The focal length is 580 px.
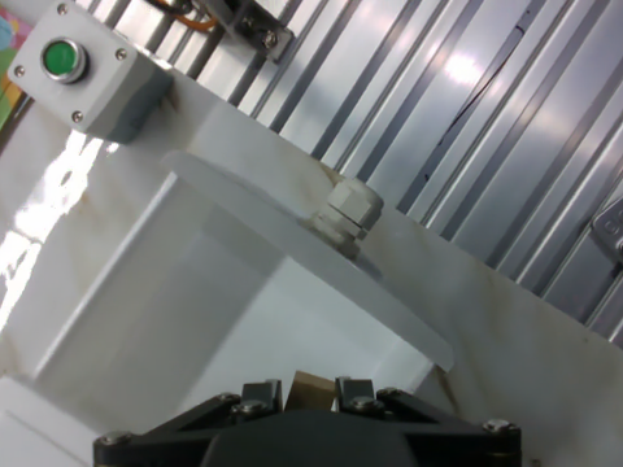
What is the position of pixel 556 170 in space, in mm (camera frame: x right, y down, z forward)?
(185, -48, 443)

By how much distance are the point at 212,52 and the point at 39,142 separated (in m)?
0.159

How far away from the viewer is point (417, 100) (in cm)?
45.4

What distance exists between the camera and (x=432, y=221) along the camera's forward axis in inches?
17.91

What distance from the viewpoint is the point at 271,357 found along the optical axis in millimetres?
360

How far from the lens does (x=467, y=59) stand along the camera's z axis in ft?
1.470

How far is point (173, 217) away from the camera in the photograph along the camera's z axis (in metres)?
0.309

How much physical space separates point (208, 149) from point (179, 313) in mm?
156

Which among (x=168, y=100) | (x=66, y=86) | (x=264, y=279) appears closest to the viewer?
(x=264, y=279)

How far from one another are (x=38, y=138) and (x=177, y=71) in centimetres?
12.7

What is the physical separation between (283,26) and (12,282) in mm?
303

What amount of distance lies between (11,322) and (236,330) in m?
0.240

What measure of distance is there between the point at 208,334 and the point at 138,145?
189mm

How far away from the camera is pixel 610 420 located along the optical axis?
1.447ft

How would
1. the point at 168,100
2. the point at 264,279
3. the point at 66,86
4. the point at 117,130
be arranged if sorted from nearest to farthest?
1. the point at 264,279
2. the point at 66,86
3. the point at 117,130
4. the point at 168,100

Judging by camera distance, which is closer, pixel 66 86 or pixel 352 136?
pixel 66 86

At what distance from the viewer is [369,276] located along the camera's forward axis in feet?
0.902

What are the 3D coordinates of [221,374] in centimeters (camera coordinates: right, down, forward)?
(-5.6, 8.7, 36.3)

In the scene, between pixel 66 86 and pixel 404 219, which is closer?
pixel 66 86

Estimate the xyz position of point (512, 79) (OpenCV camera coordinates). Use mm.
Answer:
(153, -117, 445)

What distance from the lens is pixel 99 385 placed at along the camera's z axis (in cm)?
37.1

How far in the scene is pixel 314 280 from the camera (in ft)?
1.167

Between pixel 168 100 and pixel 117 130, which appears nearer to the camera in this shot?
pixel 117 130
